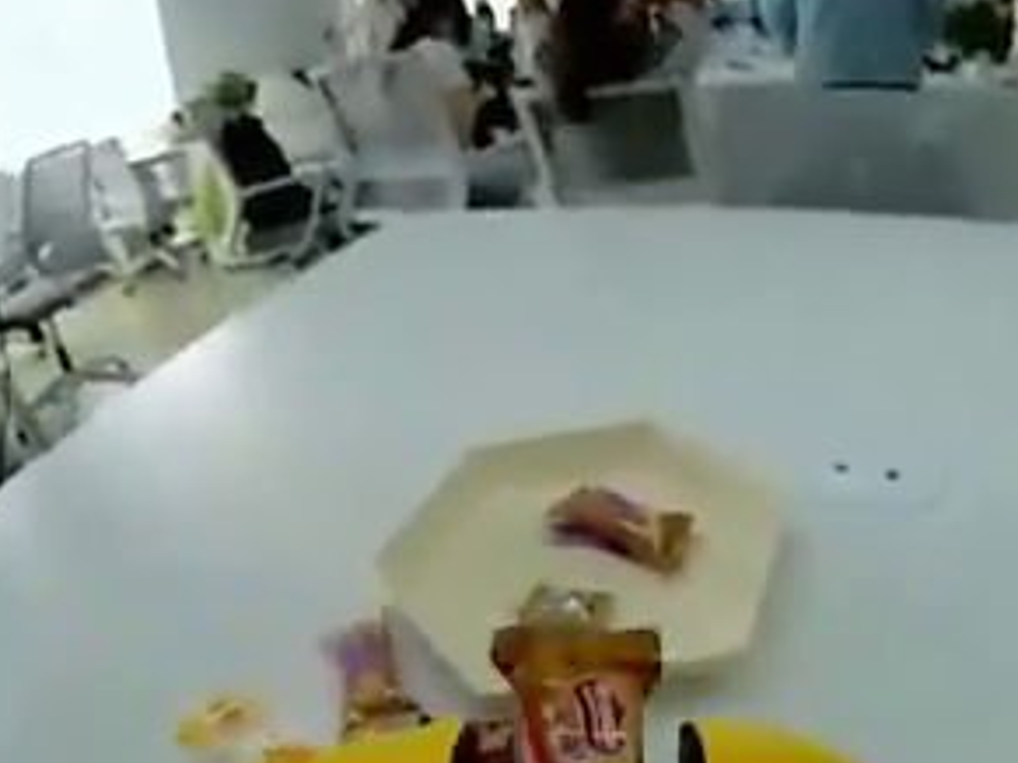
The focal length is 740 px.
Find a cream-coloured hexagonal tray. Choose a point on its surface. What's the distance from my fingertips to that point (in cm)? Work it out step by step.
Where the fingertips would meet: pixel (645, 683), depth ~ 12.8 cm
Cream-coloured hexagonal tray: pixel (474, 547), depth ~ 41.2 cm
Forward = object depth - fingertip depth = 41.2 - 12.8 = 28.4 cm
Right of the fingertips ~ -7.4 cm
Down from the fingertips ~ 4.0 cm
Total distance = sqrt(forward**2 + right**2 + down**2) = sqrt(28.4**2 + (-7.4)**2 + 4.0**2) = 29.6 cm
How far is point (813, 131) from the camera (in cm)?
99.2
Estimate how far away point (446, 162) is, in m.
2.03
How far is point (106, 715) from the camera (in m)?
0.31
